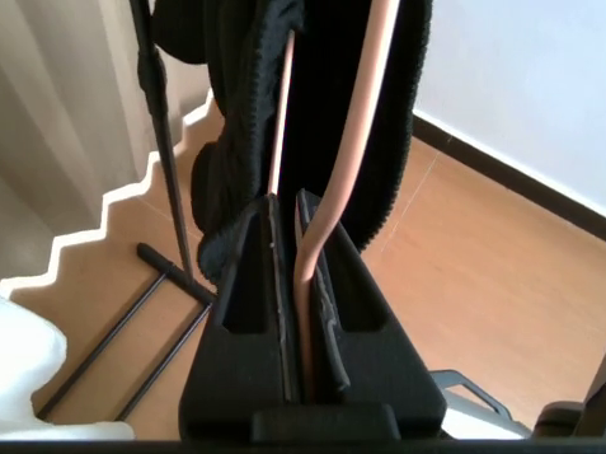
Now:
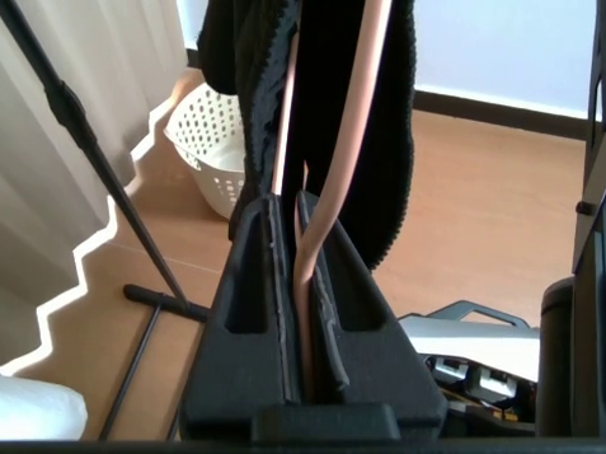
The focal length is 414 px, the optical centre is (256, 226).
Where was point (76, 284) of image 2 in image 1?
[97, 227]
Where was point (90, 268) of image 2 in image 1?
[114, 217]
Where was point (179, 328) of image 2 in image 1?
[177, 300]
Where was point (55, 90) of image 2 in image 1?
[147, 56]
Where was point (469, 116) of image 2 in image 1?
[523, 191]
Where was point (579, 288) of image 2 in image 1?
[588, 421]
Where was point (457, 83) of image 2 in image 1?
[523, 156]
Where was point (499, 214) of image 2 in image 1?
[520, 297]
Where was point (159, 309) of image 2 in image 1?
[164, 276]
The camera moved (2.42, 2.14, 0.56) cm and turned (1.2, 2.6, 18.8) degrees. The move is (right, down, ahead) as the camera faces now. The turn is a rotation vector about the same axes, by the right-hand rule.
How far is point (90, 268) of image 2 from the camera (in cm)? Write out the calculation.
In image 1: (114, 217)
Lens distortion: small
With the camera's turn undone = (114, 217) rotated by (-1.2, -2.6, -18.8) degrees = (99, 276)
Shift in x = 99 - 90 = 9 px, too small to triangulate
Estimated depth ≈ 126.0 cm
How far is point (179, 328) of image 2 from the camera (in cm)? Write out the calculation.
In image 1: (177, 300)
Lens distortion: small
With the camera's turn undone = (177, 300) rotated by (-1.2, -2.6, -18.8) degrees = (187, 334)
Shift in x = 187 - 179 = 8 px, too small to triangulate
Estimated depth ≈ 115.9 cm
